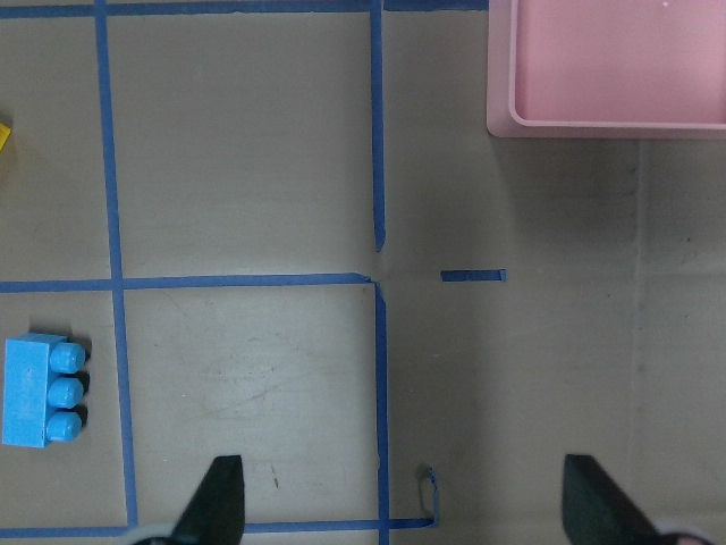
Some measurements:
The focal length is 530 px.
lens-to-spot at pixel (579,340) distance: 0.49 meters
the light-blue block at (41,388) camera depth: 0.46 meters
range to the spot at pixel (356,285): 0.48 meters
closest to lens, the spot at pixel (199,527) or the spot at pixel (588,254): the spot at pixel (199,527)
depth of the spot at pixel (573,413): 0.50 meters
Euclidean distance the spot at pixel (588,254) to the spot at pixel (199,527): 0.45 meters
